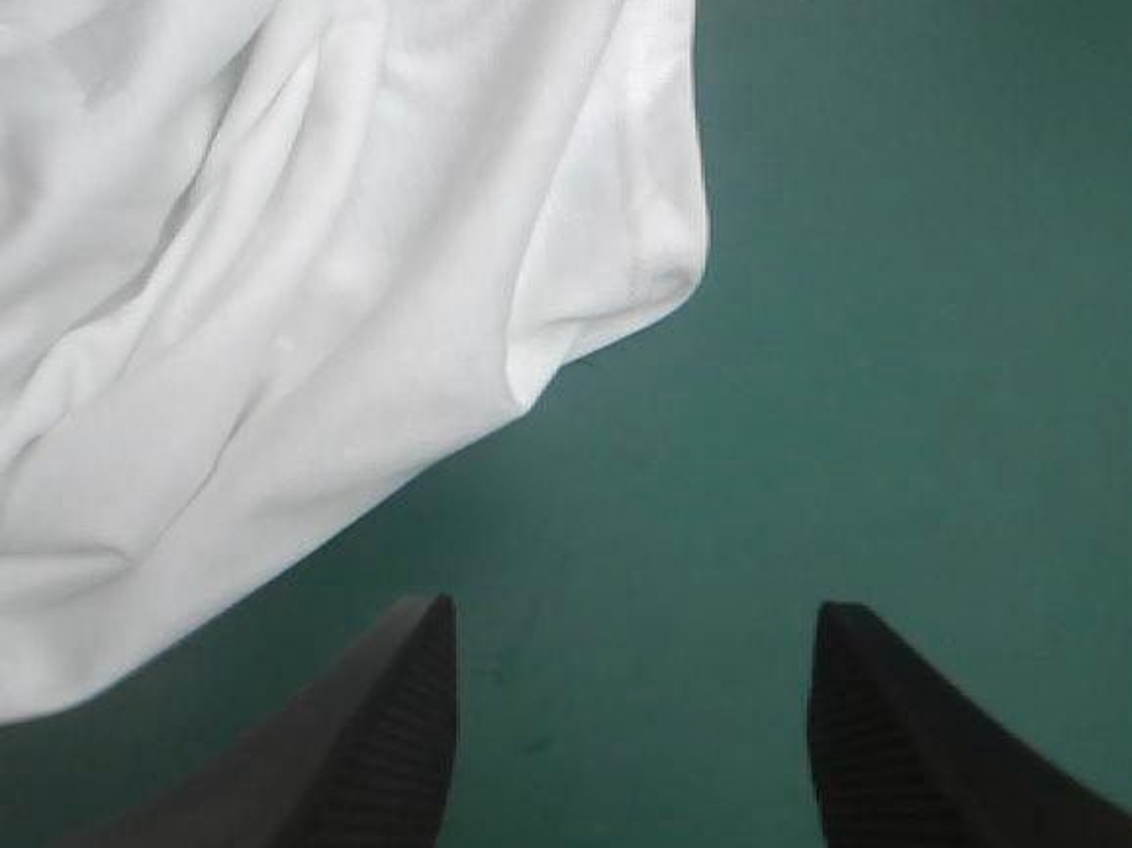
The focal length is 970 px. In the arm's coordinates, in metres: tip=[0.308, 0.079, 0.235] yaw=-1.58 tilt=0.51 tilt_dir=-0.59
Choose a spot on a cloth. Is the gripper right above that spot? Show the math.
Cloth: pixel (316, 226)
Spot straight below the gripper: (469, 560)
Error right in the picture ≈ -0.042 m
Error up in the picture ≈ 0.086 m
Picture right, in the arm's axes = (cos(yaw), sin(yaw)) = (cos(-1.58), sin(-1.58)) = (-0.009, -1.000)
Picture up, in the arm's axes = (-sin(yaw), cos(yaw)) = (1.000, -0.009)
Move = error right · picture right + error up · picture up = -0.042 · (-0.009, -1.000) + 0.086 · (1.000, -0.009) = (0.086, 0.041) m
Goal = tip + move = (0.308, 0.079) + (0.086, 0.041) = (0.394, 0.120) m
Length of the move = √(0.086² + 0.041²) = 0.095 m
Lined up (within 0.02 m)? 0.095 ≥ 0.02, so no
